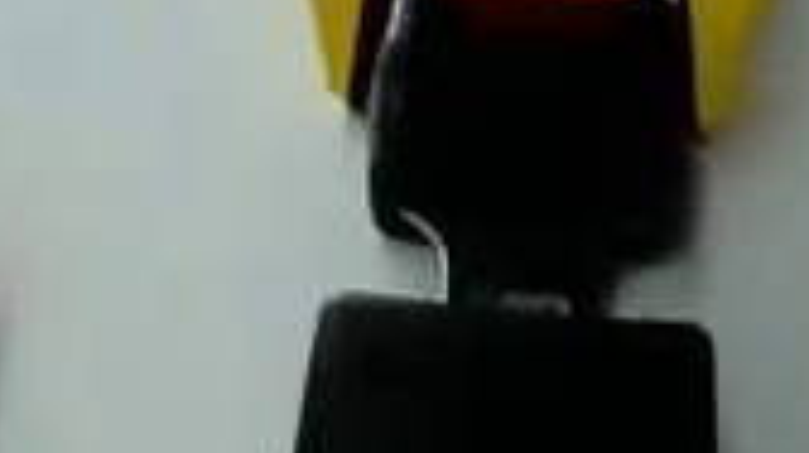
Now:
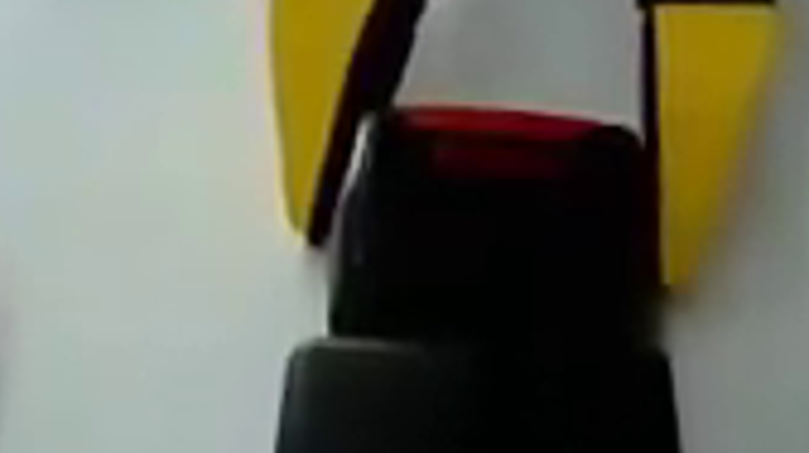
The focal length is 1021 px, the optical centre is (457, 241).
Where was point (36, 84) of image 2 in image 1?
[50, 2]
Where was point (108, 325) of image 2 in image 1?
[119, 279]
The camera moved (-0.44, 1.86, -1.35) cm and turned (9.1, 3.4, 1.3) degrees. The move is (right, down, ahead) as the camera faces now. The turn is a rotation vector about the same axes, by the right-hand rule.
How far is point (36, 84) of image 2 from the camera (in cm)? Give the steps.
Match in image 1: (50, 2)
Lens distortion: too large to triangulate
Depth by eye ≈ 21.5 cm
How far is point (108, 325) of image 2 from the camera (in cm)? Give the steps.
Match in image 1: (119, 279)
Lens distortion: too large to triangulate
Depth by eye ≈ 17.0 cm
